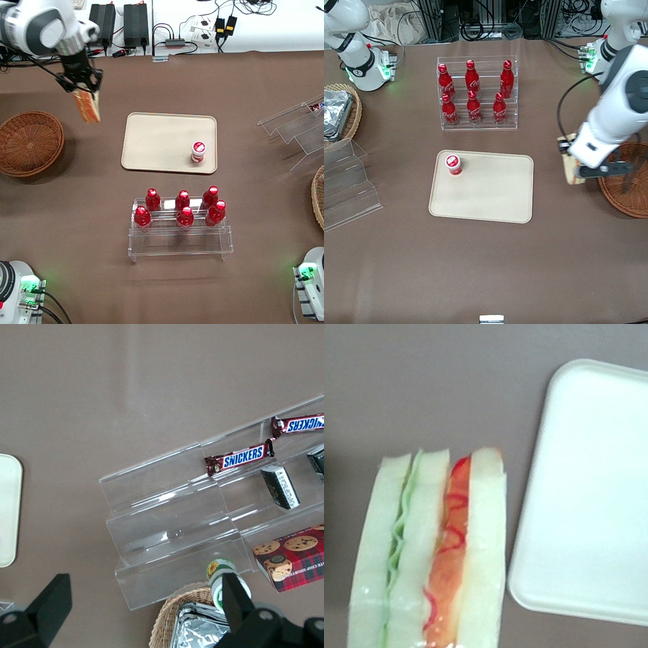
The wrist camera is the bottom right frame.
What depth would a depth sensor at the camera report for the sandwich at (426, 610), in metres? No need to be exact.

0.13

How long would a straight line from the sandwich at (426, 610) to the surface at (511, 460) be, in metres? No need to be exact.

0.32

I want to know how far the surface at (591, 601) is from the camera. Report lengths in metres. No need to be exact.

0.48

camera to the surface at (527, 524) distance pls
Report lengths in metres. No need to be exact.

0.46

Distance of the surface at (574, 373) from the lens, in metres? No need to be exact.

0.43

